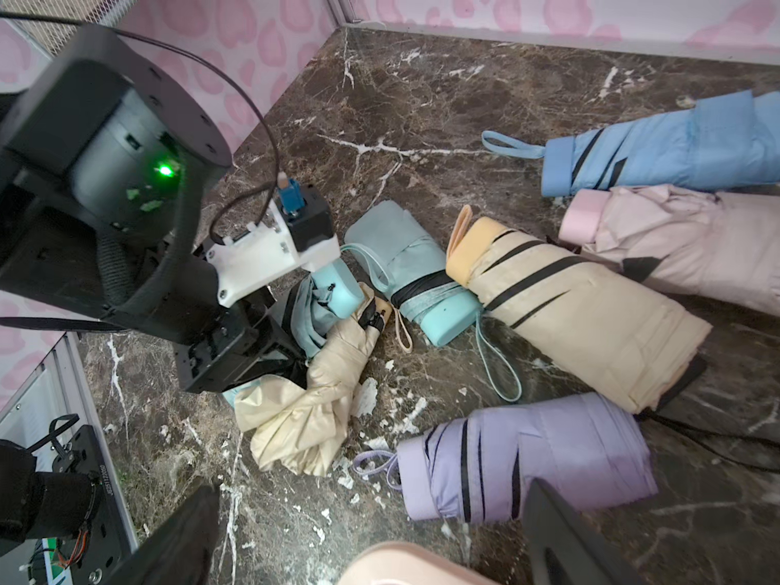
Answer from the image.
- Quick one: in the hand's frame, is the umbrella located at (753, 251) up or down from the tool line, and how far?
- 24 mm up
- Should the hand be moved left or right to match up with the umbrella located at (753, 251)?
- right
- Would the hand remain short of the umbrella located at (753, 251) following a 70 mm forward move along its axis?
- yes
